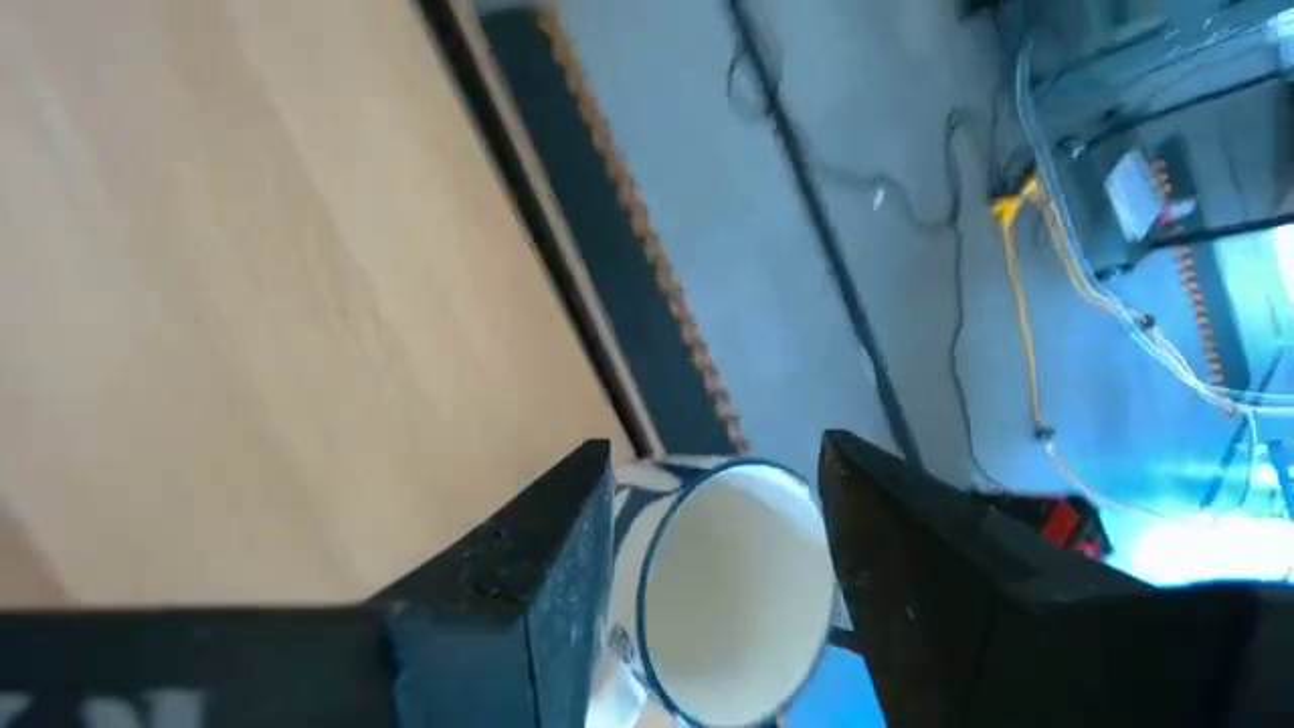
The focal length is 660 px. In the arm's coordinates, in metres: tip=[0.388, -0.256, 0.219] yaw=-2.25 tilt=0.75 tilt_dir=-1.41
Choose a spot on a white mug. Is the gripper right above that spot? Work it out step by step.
White mug: pixel (720, 577)
Going straight down, the gripper lands at: (434, 477)
Gap right in the picture ≈ 0.065 m
Gap up in the picture ≈ -0.030 m
Picture right, in the arm's axes = (cos(yaw), sin(yaw)) = (cos(-2.25), sin(-2.25)) = (-0.628, -0.778)
Picture up, in the arm's axes = (-sin(yaw), cos(yaw)) = (0.778, -0.628)
Move = gap right × picture right + gap up × picture up = 0.065 × (-0.628, -0.778) + (-0.030) × (0.778, -0.628) = (-0.064, -0.032) m
New position = tip + move = (0.388, -0.256) + (-0.064, -0.032) = (0.324, -0.288) m
Distance to move = √((-0.064)² + (-0.032)²) = 0.072 m
Lined up (within 0.02 m)? 0.072 ≥ 0.02, so no
